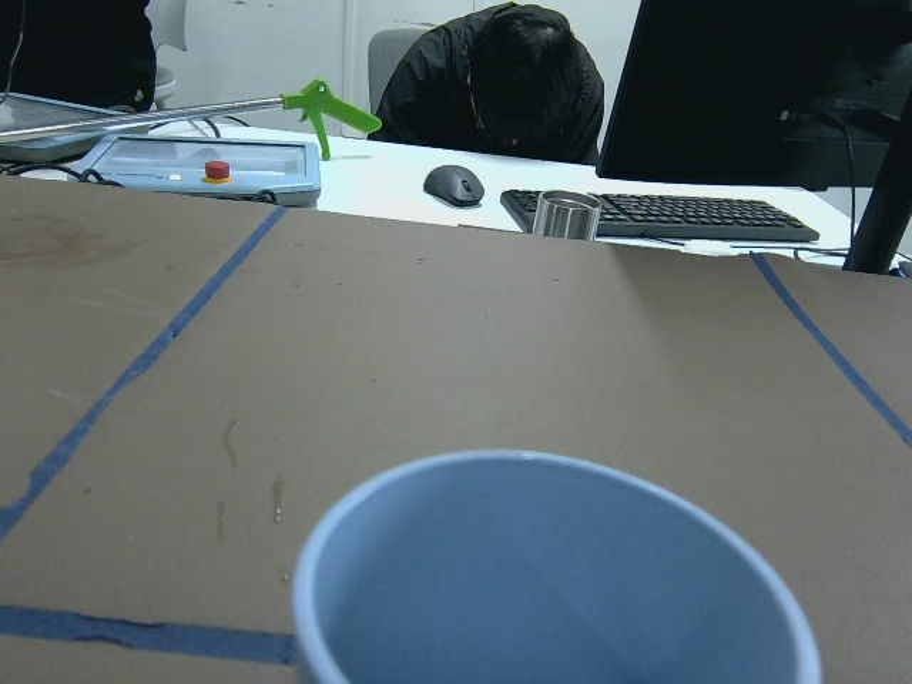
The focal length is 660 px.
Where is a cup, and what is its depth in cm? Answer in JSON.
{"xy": [473, 566], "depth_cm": 15.5}
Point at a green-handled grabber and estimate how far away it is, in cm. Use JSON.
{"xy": [315, 100], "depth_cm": 101.3}
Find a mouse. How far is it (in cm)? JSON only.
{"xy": [451, 184], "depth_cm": 94.1}
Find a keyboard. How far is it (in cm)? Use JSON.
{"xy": [673, 217], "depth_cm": 92.5}
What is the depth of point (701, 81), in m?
0.586
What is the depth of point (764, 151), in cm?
64.8
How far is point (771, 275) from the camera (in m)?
0.538
